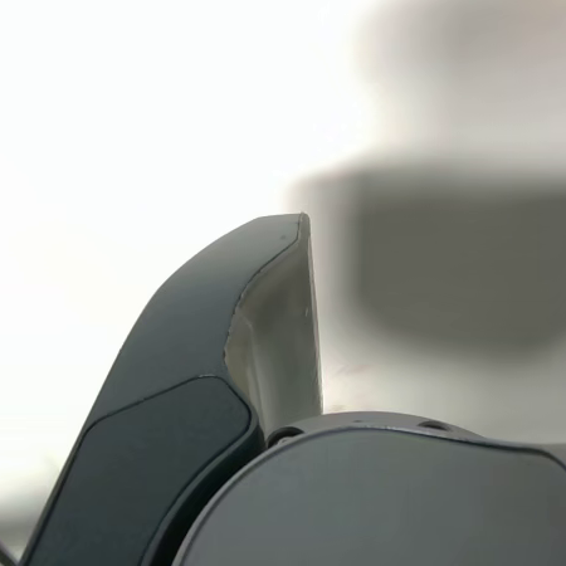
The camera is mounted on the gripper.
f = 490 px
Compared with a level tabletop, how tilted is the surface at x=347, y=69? 0 deg
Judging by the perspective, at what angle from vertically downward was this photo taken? 34 deg
